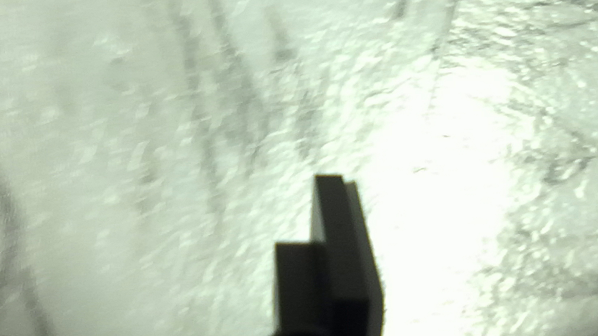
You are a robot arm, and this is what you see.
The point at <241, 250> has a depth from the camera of 16.3 in.
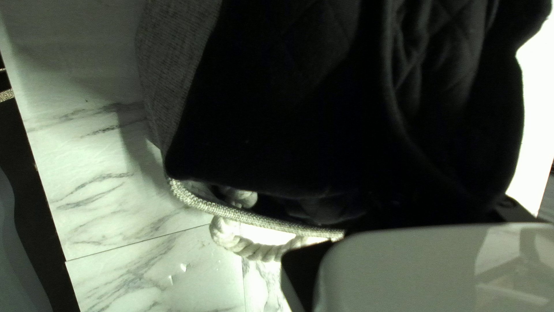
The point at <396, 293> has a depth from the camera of 2.5 in.
